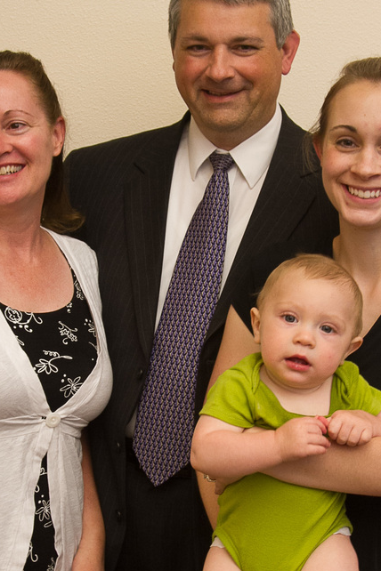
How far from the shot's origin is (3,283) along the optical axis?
1.72 meters

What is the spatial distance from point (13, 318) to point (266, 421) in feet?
1.89

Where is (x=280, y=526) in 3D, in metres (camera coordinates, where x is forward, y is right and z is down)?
(1.37, 0.15, 0.40)

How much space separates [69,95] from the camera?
247 cm

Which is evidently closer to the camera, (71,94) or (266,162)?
(266,162)

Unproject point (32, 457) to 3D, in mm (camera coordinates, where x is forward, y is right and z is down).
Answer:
(1674, -314, 343)

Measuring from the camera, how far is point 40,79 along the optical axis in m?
1.85

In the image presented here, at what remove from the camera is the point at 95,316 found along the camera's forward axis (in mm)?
1872

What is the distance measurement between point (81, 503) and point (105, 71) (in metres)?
1.26

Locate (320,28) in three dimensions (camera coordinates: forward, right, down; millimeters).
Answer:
(2382, 359, -704)

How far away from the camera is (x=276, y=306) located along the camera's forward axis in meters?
1.39

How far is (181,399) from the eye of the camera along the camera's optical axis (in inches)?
71.7

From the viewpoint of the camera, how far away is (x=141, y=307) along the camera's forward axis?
190 centimetres

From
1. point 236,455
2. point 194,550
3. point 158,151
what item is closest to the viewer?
point 236,455

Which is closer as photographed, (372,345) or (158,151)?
(372,345)

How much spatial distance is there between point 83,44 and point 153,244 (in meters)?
0.79

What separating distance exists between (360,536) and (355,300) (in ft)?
1.38

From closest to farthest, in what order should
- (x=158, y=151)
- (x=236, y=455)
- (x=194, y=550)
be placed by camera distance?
(x=236, y=455) < (x=194, y=550) < (x=158, y=151)

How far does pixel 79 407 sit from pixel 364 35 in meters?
1.34

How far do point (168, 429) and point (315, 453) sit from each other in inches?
23.3

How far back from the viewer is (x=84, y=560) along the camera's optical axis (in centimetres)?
178

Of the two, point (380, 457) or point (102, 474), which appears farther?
point (102, 474)

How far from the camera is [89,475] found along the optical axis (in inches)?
75.2
